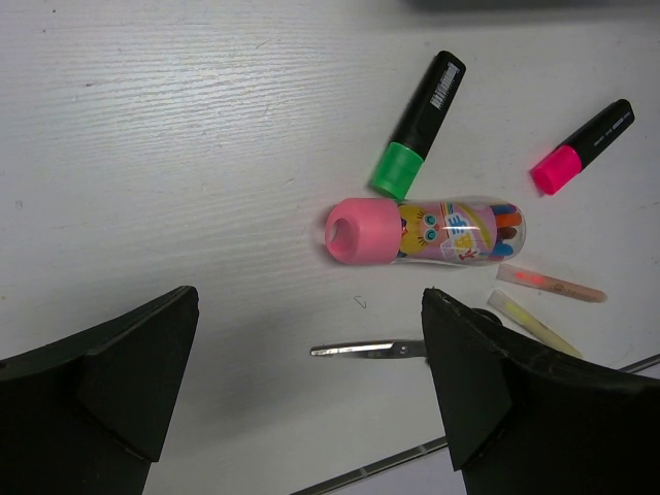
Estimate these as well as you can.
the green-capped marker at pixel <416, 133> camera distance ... 0.268 m.
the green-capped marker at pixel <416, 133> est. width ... 0.025 m.
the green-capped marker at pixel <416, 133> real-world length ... 0.107 m.
